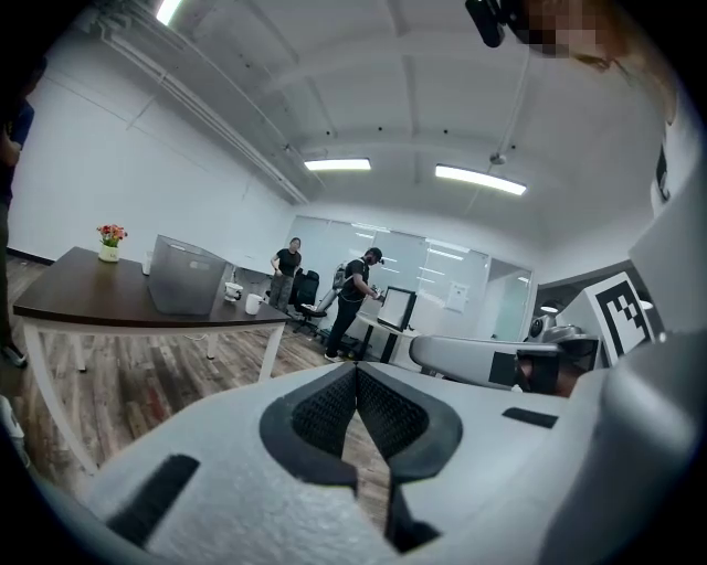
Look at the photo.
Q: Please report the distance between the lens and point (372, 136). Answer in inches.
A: The range from the camera to point (372, 136) is 91.8 in.
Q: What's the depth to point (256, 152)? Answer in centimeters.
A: The range from the camera to point (256, 152) is 219.8 cm.
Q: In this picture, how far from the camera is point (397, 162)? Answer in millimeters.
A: Measured from the camera, point (397, 162) is 2763 mm away.
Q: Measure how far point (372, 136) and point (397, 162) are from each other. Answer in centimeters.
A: The segment joining point (372, 136) and point (397, 162) has a length of 70.7 cm.
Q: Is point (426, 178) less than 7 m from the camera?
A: yes
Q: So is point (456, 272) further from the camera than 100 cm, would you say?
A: yes
